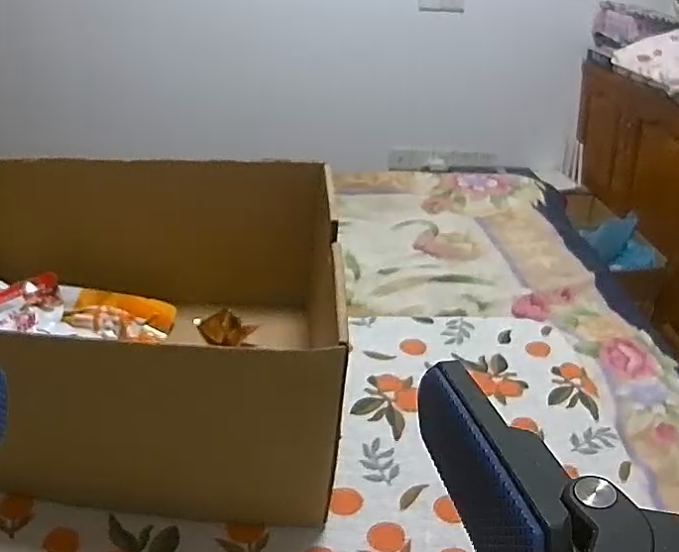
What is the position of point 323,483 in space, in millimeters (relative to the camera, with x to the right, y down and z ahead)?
(-5, 101, 288)

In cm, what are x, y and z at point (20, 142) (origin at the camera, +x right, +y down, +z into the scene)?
(-123.0, -50.8, 209.5)

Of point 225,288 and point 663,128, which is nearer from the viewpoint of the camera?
point 225,288

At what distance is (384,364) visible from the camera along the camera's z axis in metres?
0.441

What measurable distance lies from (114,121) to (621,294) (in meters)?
1.806

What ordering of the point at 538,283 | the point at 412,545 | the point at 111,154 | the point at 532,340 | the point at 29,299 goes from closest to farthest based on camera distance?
the point at 412,545 → the point at 29,299 → the point at 532,340 → the point at 538,283 → the point at 111,154

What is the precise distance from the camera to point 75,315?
0.429m

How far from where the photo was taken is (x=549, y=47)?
6.830 ft

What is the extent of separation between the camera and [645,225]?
70.75 inches

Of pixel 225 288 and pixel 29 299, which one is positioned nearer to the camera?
pixel 29 299

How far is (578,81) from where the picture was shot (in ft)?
7.061

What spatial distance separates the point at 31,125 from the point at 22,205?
192.8 cm

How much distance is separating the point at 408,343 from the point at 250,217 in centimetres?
15.5

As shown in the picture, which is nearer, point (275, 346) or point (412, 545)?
point (412, 545)

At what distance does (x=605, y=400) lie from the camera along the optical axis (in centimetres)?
81.1

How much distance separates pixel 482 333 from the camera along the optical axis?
47.7cm

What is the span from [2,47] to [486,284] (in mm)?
1916

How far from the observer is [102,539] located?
0.282m

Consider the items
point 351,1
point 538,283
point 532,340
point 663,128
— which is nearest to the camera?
point 532,340

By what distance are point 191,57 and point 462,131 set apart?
1.034m

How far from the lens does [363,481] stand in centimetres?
33.9

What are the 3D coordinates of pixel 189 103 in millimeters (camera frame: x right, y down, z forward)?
(-531, -620, 2087)

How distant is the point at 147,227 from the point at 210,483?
0.792 feet
